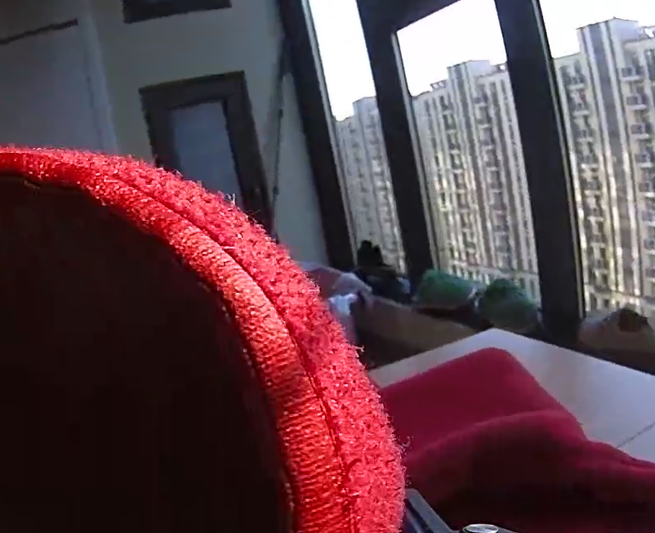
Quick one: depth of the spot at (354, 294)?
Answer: around 211.3 cm
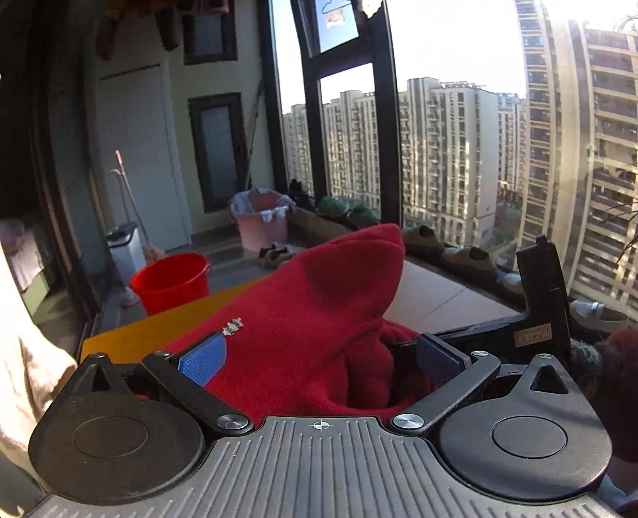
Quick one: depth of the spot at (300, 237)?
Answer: around 215.5 cm
